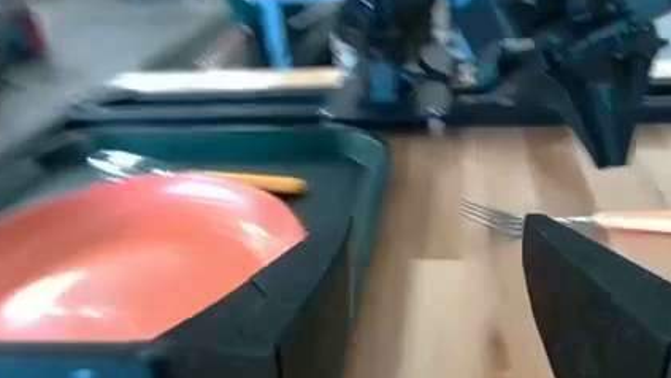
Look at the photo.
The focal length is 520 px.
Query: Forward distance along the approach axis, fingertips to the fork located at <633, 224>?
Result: 23 cm.
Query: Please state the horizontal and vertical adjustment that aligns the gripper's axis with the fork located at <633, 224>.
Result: Shift 16 cm to the right and 12 cm down.
